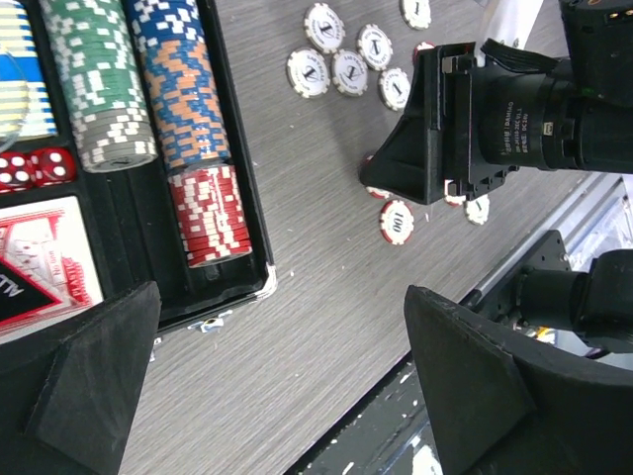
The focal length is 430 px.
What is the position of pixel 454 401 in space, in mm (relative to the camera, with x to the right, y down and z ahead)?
(33, 40, 106)

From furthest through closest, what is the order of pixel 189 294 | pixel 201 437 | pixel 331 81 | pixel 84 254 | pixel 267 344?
1. pixel 331 81
2. pixel 267 344
3. pixel 201 437
4. pixel 189 294
5. pixel 84 254

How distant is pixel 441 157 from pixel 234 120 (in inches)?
5.48

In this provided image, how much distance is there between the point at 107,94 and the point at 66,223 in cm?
7.0

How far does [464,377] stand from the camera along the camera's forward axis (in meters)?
0.100

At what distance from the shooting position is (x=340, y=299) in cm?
35.4

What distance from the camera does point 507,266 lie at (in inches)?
19.32

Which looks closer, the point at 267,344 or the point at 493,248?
the point at 267,344

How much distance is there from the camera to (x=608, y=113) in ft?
0.741

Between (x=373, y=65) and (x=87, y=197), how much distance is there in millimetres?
262

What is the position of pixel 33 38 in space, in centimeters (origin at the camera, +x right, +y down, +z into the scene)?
(-14.5, -10.2, 20.7)

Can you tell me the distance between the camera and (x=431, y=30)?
0.422 metres

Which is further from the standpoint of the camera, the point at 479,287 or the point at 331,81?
the point at 479,287

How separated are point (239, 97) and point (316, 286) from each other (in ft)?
0.504

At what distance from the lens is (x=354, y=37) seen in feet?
1.200

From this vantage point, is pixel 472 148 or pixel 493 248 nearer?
pixel 472 148

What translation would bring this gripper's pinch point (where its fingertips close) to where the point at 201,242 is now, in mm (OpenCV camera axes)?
(-53, -16, 94)

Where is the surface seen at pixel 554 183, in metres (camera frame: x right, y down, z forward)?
(0.295, -0.067, 0.551)

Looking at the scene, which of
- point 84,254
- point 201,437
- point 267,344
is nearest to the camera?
point 84,254

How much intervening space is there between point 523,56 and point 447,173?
8.2 cm

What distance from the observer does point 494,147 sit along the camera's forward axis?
0.275 metres

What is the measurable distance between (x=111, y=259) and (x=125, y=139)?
7.1cm

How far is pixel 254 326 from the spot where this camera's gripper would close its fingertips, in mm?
169

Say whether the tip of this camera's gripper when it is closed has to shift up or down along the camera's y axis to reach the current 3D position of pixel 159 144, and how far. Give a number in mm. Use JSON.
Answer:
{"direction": "up", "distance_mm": 73}

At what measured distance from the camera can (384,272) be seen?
382 millimetres

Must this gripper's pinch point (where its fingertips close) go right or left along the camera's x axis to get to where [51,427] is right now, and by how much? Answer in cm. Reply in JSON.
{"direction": "left", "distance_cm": 3.7}

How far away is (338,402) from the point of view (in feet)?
1.153
